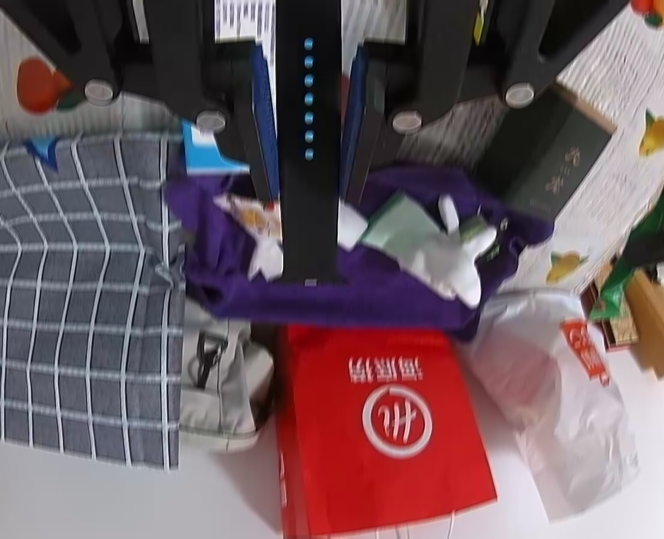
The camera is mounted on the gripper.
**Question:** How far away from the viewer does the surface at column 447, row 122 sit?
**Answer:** 0.295 metres.

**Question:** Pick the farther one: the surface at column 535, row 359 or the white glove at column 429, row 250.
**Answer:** The surface at column 535, row 359.

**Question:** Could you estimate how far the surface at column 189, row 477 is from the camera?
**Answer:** 0.380 metres.

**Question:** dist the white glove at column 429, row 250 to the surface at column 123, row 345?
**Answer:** 0.300 metres.

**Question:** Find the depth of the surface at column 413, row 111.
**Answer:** 0.073 metres.

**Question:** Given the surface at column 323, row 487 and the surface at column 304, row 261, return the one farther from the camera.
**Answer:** The surface at column 323, row 487.

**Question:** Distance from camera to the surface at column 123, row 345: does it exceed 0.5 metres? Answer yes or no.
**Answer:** No.

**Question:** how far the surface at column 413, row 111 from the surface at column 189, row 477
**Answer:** 0.464 metres.

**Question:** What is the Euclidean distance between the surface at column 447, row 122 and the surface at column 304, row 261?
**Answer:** 0.235 metres.

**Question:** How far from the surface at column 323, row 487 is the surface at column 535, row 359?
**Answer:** 0.299 metres.

